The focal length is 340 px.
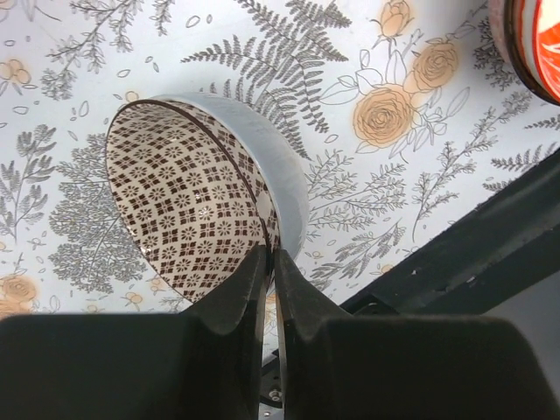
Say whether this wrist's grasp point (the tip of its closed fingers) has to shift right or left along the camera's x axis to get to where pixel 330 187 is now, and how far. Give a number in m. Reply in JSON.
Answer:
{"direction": "right", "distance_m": 0.043}

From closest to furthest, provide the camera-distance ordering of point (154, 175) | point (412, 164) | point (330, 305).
point (330, 305), point (154, 175), point (412, 164)

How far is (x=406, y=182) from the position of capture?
9.92 inches

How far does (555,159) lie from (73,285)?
0.395 meters

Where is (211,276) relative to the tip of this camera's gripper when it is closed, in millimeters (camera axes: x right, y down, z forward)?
(-32, 17, 37)

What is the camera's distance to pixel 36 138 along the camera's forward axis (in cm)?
22.1

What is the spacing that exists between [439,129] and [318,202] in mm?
96

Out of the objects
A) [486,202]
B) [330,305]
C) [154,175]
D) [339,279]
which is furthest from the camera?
[339,279]

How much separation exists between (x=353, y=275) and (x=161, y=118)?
0.210 meters

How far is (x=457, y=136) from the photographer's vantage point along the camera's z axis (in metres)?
0.233

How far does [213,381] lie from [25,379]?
0.028 meters

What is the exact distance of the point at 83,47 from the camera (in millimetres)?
193

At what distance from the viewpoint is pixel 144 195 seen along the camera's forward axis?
0.619 feet

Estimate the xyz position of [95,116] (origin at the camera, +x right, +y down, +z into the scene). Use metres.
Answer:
(-0.112, -0.061, 0.215)

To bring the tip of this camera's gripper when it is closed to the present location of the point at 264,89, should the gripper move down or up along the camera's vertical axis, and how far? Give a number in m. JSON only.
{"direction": "up", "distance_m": 0.094}

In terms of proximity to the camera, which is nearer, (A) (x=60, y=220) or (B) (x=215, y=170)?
(B) (x=215, y=170)

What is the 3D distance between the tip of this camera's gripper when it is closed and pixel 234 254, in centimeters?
4.2

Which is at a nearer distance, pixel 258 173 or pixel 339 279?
pixel 258 173

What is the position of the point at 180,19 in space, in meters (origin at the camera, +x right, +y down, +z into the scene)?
(-0.051, -0.107, 0.188)

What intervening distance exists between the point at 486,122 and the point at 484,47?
0.049 meters

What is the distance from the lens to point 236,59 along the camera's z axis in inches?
7.89

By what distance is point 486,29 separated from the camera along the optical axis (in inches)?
7.75

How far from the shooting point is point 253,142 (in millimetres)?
148

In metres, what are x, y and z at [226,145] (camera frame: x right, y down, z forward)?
(-0.019, -0.027, 0.139)

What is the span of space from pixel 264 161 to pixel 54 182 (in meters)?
0.177

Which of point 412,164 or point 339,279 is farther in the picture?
point 339,279

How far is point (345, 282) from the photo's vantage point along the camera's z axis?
307 millimetres
